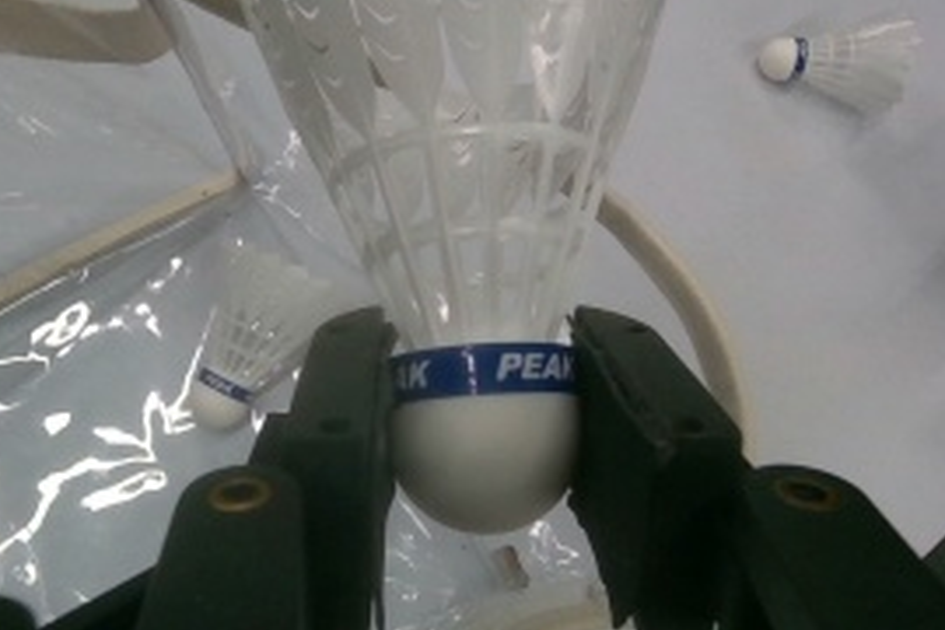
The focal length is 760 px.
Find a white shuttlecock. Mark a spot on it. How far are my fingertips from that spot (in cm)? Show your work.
Where the fingertips would meet: pixel (471, 376), depth ≈ 11.4 cm
White shuttlecock: pixel (852, 64), depth ≈ 45.3 cm
Ahead = object depth − fingertip depth = 45.3 − 11.4 = 33.9 cm
Right of the fingertips ≈ 25.8 cm
Down from the fingertips ≈ -16.5 cm
Straight-line distance = √(ahead² + right² + down²) = √(33.9² + 25.8² + (-16.5)²) = 45.7 cm
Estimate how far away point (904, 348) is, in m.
0.448
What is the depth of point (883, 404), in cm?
43.3
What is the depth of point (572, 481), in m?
0.097
